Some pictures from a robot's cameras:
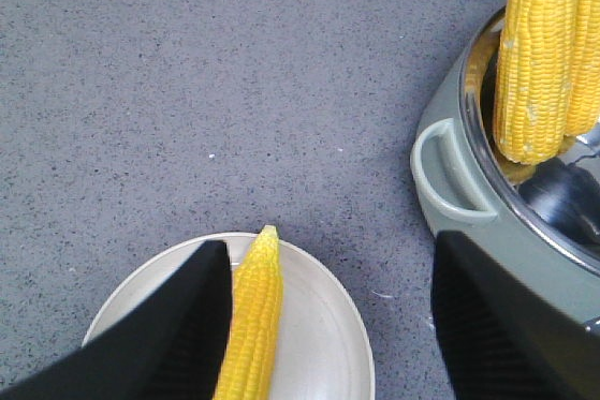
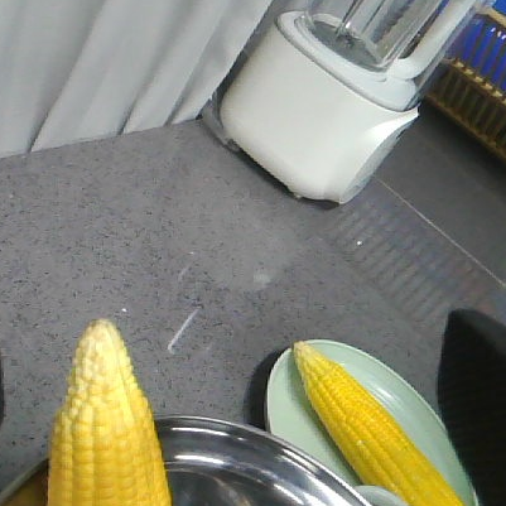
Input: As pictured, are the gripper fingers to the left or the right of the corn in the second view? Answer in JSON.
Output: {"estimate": "left"}
